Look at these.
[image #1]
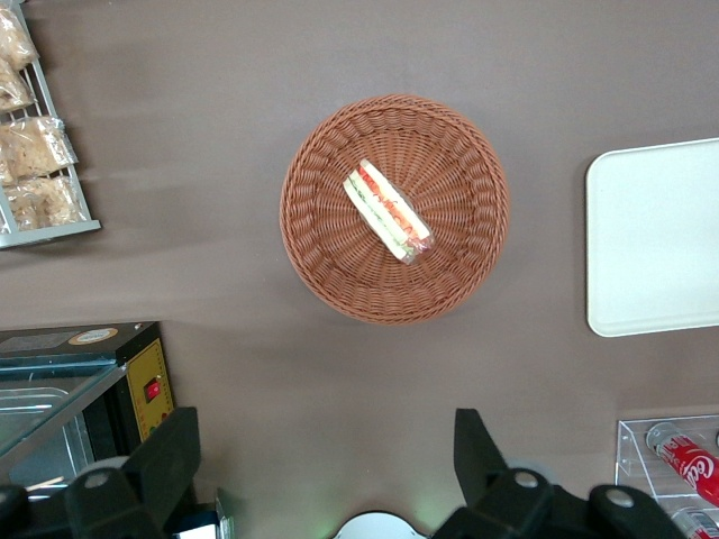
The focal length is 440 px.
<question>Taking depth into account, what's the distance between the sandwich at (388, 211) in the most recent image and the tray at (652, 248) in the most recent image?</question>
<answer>approx 0.392m</answer>
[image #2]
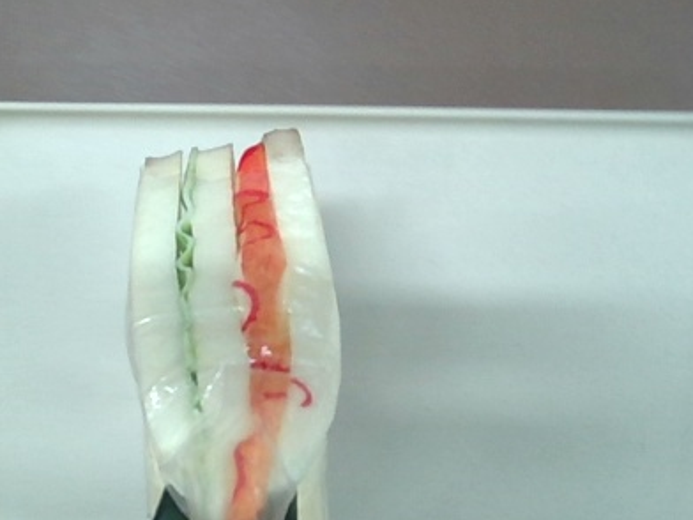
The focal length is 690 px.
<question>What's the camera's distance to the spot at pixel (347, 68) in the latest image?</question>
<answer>I'd say 0.306m.</answer>
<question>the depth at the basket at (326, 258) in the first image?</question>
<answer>0.614m.</answer>
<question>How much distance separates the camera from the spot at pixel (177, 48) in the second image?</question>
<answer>I'd say 0.299m.</answer>
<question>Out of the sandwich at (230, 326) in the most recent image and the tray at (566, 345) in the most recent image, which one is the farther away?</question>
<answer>It's the tray.</answer>
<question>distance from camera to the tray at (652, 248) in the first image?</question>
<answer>About 0.611m.</answer>
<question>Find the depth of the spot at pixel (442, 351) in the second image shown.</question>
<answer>Maybe 0.322m.</answer>
